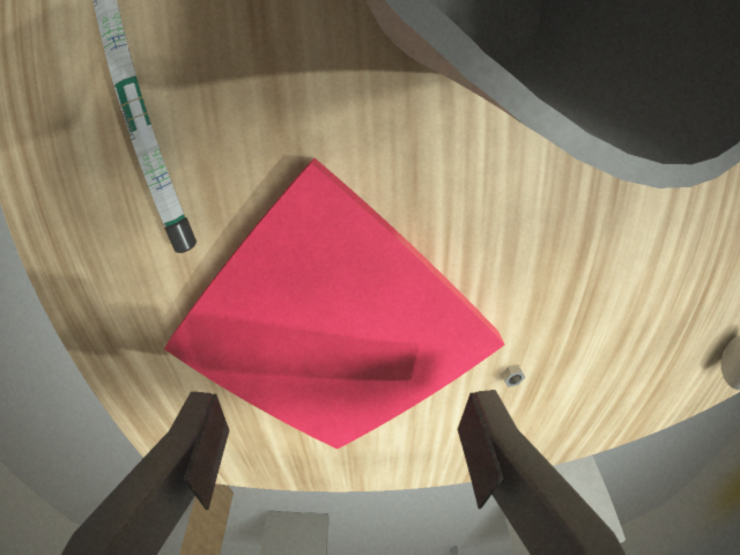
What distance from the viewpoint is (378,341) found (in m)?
0.128

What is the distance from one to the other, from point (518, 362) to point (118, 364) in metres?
0.203

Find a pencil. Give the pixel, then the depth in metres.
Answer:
[141, 126], 0.084 metres

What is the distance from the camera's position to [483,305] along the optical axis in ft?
0.439

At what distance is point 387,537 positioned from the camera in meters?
1.972

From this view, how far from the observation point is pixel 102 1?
5.9 centimetres

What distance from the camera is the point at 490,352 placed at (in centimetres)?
13.5

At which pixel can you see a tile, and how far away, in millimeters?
[331, 317], 122 millimeters

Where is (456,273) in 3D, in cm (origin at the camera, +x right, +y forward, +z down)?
(3.2, 12.5, -0.1)

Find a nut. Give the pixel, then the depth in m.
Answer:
[515,378], 0.155 m

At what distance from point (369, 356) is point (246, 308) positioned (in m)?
0.050

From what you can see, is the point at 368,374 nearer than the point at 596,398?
Yes

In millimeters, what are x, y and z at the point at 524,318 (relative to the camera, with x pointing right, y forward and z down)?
(66, 138, 17)

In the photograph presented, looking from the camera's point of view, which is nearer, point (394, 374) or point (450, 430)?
point (394, 374)

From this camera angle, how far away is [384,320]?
0.405ft

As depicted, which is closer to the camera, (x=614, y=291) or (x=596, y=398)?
(x=614, y=291)

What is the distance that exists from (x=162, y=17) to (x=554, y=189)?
143 millimetres

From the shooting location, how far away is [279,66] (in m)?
0.086

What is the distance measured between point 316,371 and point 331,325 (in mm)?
25

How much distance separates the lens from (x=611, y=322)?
144 mm
